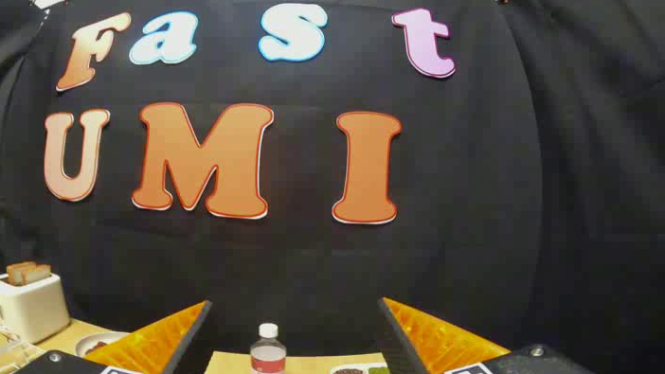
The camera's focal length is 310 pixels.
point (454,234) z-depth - 28.7 in.
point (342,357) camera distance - 22.7 in.
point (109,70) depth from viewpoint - 26.1 in.
